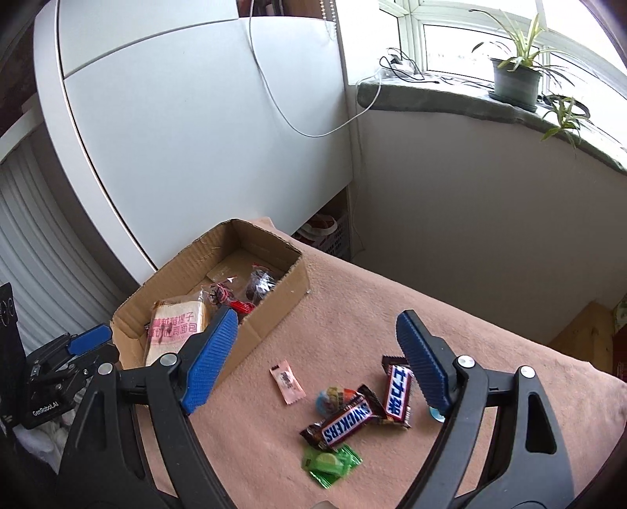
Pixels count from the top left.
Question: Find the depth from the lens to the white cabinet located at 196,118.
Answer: approx. 31.3 centimetres

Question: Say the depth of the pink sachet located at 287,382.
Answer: approx. 22.8 centimetres

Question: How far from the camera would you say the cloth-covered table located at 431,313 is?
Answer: approx. 26.4 centimetres

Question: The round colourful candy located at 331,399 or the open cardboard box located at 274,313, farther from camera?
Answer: the open cardboard box

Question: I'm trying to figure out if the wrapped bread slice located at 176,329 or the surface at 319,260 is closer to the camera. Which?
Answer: the wrapped bread slice located at 176,329

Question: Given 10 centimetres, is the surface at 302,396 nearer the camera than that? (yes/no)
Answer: no

